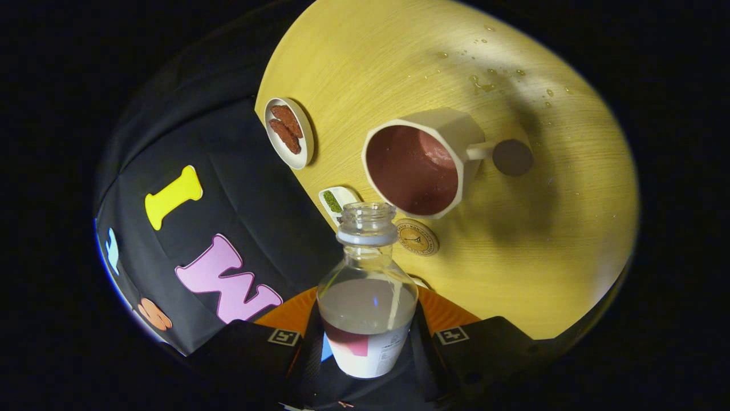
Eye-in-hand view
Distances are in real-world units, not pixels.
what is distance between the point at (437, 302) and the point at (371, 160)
About 5.1 inches.
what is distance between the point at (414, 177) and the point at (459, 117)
About 3.1 inches.
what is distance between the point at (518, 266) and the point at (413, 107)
About 11.3 inches.
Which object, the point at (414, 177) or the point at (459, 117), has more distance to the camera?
The farther one is the point at (414, 177).
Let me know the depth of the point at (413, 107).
It's roughly 6.7 inches from the lens.
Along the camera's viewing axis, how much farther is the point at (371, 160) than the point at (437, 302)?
Roughly 1.6 inches farther from the camera.
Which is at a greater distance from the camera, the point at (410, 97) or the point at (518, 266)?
Probably the point at (518, 266).
